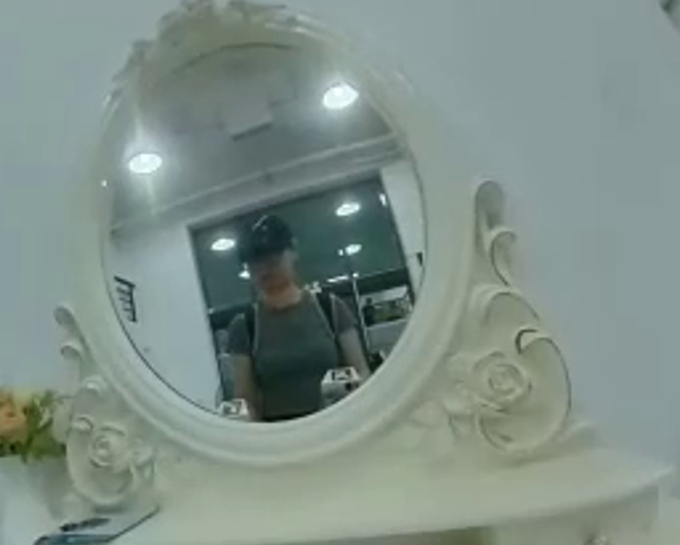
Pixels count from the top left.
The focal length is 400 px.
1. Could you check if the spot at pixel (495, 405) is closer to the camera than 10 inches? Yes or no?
no
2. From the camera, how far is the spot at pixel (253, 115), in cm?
58.6
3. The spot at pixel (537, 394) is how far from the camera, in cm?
44.1
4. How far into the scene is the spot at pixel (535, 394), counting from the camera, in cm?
44.1
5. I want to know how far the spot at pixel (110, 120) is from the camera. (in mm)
563
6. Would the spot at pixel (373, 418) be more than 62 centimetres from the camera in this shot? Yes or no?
no
